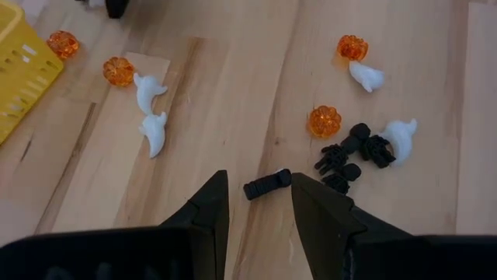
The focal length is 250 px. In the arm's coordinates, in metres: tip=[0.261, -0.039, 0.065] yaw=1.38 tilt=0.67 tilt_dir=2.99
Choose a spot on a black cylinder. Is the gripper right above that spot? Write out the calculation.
Black cylinder: pixel (265, 184)
Going straight down, the gripper lands at: (268, 200)
Offset right in the image ~ -0.001 m
Offset up in the image ~ 0.010 m
Image right, in the arm's axes = (cos(yaw), sin(yaw)) = (cos(1.38), sin(1.38)) = (0.190, 0.982)
Image up, in the arm's axes = (-sin(yaw), cos(yaw)) = (-0.982, 0.190)
Move = offset right * image right + offset up * image up = -0.001 * (0.190, 0.982) + 0.010 * (-0.982, 0.190) = (-0.010, 0.001) m
Goal = tip + move = (0.261, -0.039) + (-0.010, 0.001) = (0.251, -0.038) m
Distance to move = sqrt((-0.010)**2 + 0.001**2) = 0.010 m
Lined up (within 0.02 m)? 0.010 < 0.02, so yes
